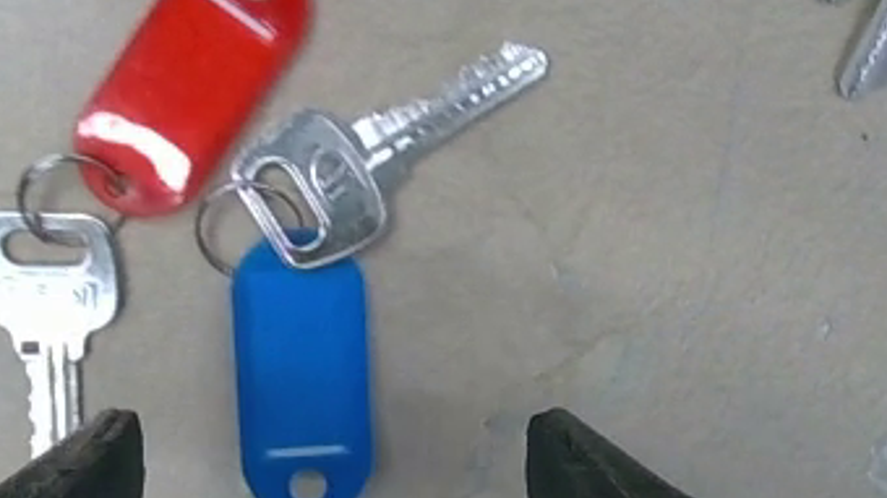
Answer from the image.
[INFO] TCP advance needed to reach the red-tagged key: 2.2 inches.
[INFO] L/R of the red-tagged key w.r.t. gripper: Left.
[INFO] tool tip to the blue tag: 1.0 inches.
